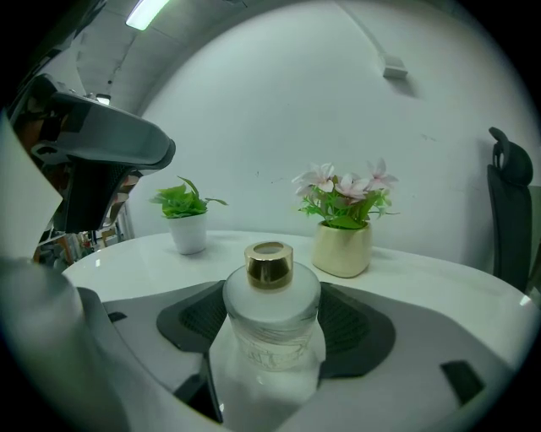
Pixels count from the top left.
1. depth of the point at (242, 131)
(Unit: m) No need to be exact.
about 0.45 m
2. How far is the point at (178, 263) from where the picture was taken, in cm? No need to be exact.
about 25 cm
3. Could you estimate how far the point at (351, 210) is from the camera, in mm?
about 183 mm
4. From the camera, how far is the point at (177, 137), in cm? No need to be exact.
about 65 cm
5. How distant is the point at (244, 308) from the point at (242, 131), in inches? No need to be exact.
about 22 in
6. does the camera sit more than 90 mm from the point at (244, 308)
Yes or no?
no
